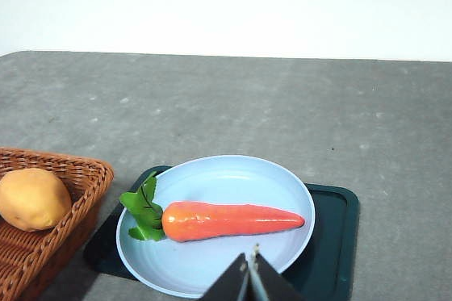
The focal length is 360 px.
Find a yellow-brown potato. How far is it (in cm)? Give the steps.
Location: (29, 198)
Opposite edges: (8, 222), (55, 175)
Size in pixels = √((55 - 8)² + (222 - 175)²) = 66 px
Real size ≈ 6.4 cm
Depth = focal length × real size / size in pixels = 360 × 6.4 / 66 = 34.9 cm
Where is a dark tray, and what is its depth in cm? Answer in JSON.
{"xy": [333, 242], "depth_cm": 36.5}
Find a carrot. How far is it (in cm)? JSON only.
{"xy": [230, 221], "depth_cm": 35.8}
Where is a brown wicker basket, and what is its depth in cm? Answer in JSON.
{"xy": [81, 173], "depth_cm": 40.5}
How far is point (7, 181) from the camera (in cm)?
36.6
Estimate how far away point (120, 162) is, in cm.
50.6
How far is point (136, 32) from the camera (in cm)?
76.9
